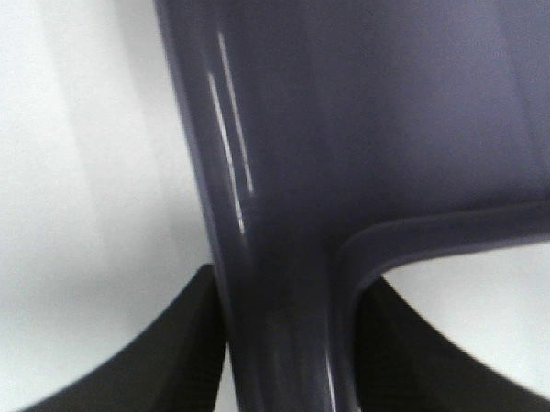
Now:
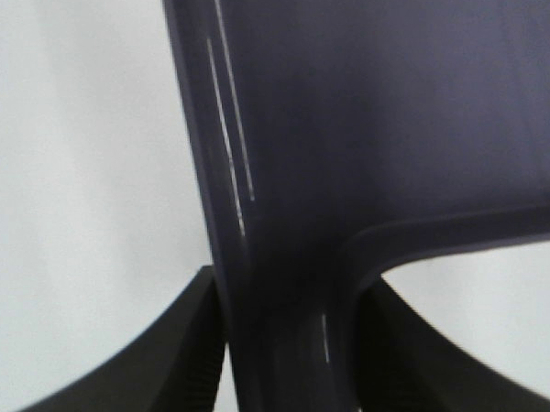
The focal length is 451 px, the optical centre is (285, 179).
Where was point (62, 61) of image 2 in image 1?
out of view
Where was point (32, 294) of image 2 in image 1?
out of view
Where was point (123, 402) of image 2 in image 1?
on the gripper
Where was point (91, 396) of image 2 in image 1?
on the gripper
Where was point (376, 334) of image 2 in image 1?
on the gripper
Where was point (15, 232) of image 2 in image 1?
out of view
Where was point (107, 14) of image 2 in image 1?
out of view
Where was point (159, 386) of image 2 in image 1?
on the gripper
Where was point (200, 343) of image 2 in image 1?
on the gripper
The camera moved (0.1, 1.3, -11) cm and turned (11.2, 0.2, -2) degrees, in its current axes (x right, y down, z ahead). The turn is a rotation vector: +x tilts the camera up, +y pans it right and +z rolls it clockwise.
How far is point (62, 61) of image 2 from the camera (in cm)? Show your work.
Same point in image 1: out of view, so can't triangulate
Depth by eye ~ 21.9 cm
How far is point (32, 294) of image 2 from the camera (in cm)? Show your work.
Same point in image 1: out of view, so can't triangulate
Depth by eye ~ 21.9 cm
